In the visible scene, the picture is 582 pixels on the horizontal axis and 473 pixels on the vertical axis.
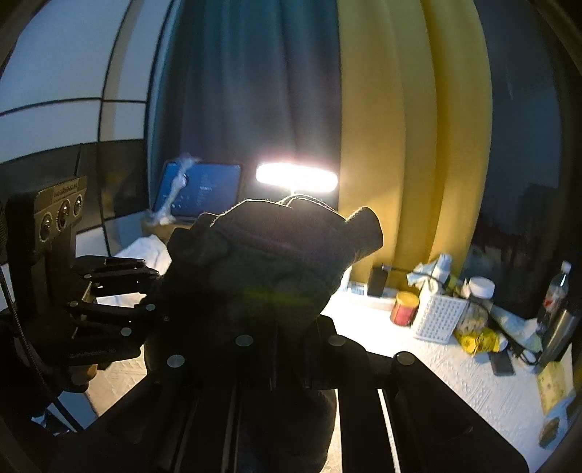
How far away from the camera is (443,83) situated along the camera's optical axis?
0.972ft

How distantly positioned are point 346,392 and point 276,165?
38.4cm

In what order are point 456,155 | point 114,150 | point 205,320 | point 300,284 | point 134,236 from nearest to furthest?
point 300,284 < point 205,320 < point 456,155 < point 114,150 < point 134,236

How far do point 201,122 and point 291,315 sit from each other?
0.725m

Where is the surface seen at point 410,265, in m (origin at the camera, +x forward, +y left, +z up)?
(0.484, -0.295, -0.065)

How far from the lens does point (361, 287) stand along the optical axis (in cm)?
53.1

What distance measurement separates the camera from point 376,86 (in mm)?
347

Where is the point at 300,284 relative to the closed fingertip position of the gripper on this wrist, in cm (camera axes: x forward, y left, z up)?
(-3.6, -0.4, 1.7)

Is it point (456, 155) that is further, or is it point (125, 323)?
point (456, 155)

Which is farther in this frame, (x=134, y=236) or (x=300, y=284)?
(x=134, y=236)

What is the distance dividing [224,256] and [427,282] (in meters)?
0.437

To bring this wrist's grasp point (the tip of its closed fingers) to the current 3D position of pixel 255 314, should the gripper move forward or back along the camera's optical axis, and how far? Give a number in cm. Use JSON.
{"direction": "back", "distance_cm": 3.3}

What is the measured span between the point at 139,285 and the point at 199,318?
73mm

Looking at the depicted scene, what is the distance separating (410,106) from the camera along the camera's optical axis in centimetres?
33.1

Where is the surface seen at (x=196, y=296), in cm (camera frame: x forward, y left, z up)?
(12.4, 5.5, -3.5)

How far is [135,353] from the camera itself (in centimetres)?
9.3

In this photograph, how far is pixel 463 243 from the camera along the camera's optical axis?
0.355 m

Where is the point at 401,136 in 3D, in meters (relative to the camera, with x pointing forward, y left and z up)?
(0.357, -0.214, 0.191)

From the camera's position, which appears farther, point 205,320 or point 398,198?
point 398,198

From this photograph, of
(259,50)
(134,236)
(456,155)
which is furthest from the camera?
(134,236)

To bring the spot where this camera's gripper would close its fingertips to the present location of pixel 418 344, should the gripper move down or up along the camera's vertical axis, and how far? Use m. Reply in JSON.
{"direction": "down", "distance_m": 0.182}

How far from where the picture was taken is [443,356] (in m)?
0.323

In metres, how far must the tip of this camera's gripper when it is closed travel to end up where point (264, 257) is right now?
0.042

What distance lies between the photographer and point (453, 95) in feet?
0.903

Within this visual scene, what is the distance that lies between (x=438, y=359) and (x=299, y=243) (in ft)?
1.419

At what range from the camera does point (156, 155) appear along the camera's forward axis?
0.561 metres
